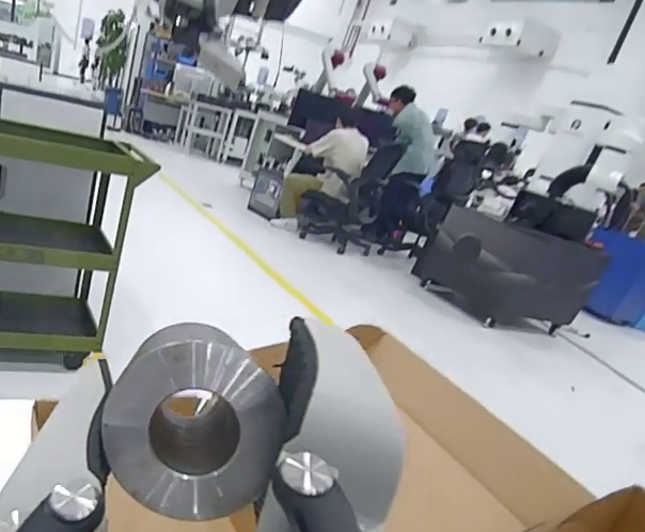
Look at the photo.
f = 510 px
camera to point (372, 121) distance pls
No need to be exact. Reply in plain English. Point (372, 121) has a depth from the camera of 4.0 m.
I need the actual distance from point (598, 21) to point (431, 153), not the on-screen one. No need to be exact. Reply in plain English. Between point (598, 21) and point (431, 153), the distance is 3.3 m.
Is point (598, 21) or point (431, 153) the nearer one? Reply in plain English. Between point (598, 21) and point (431, 153), the one closer to the camera is point (431, 153).
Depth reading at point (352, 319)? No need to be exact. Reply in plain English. The picture puts point (352, 319) at a depth of 2.9 m.
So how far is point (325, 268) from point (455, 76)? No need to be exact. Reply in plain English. Going straight from point (325, 268) to point (455, 76) covers 4.3 m.
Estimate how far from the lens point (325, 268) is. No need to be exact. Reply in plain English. From the lens, point (325, 268) is about 3.6 m away.
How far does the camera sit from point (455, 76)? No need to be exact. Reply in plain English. The range from the camera to point (455, 76) is 7.0 m.
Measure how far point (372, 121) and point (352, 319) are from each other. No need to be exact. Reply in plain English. Straight-line distance, point (372, 121) to point (352, 319): 1.7 m.
